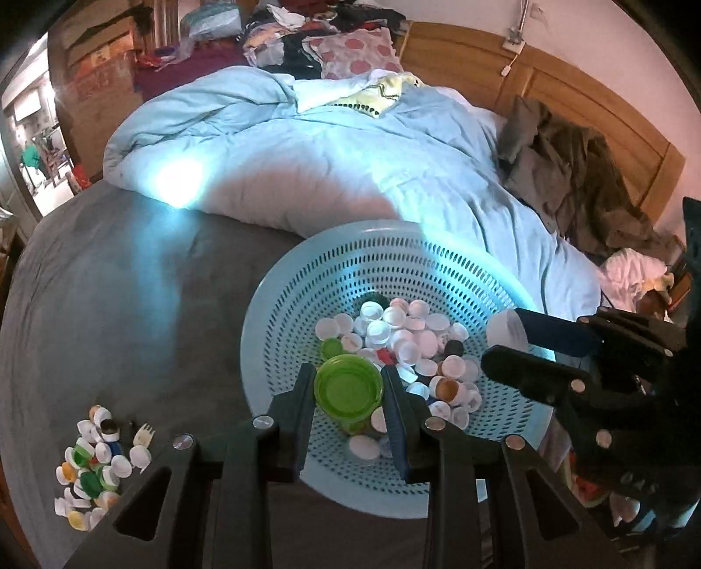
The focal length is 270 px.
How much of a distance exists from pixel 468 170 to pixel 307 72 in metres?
0.970

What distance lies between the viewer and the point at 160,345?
33.5cm

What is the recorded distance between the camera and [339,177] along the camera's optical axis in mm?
449

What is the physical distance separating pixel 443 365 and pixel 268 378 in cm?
22.2

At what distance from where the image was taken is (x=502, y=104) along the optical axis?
29.32 inches

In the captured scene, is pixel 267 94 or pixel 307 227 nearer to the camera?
pixel 307 227

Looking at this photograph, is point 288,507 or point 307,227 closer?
point 288,507

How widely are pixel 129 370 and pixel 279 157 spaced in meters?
0.486

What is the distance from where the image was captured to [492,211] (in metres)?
0.418

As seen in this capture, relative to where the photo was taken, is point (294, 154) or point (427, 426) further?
point (294, 154)

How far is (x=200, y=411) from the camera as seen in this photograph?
0.953 feet

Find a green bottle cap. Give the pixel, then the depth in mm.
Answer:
(348, 388), 113 mm

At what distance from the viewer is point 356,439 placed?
10.89 inches

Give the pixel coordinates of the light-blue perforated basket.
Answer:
(285, 302)

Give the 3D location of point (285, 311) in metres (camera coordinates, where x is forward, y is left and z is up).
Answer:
(0.308, 0.071, -0.011)

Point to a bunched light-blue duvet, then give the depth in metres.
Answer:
(351,153), 0.520 metres

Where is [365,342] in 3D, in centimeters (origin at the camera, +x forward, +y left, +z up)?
(36.1, -2.6, -5.4)

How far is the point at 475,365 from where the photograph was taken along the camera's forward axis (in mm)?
342

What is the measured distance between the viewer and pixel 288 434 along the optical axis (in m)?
0.075

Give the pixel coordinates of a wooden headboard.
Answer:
(570,101)

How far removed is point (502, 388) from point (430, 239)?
0.230 m

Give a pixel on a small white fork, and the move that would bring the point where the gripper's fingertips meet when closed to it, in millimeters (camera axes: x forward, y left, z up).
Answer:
(144, 436), offset (113, 261, -138)
